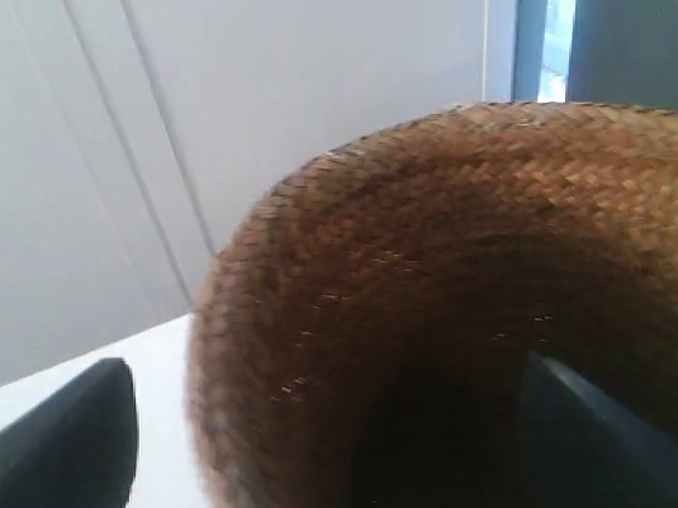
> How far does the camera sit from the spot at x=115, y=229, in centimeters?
69.5 cm or so.
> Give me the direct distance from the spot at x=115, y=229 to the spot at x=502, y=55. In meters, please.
Straight line: 0.543 m.
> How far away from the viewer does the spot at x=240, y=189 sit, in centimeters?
The spot at x=240, y=189 sits about 73.4 cm away.
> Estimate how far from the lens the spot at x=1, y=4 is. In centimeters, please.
About 53.1 cm.
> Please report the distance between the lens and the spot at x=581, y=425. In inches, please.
Estimated at 3.8 in.
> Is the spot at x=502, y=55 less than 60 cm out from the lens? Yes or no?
No.
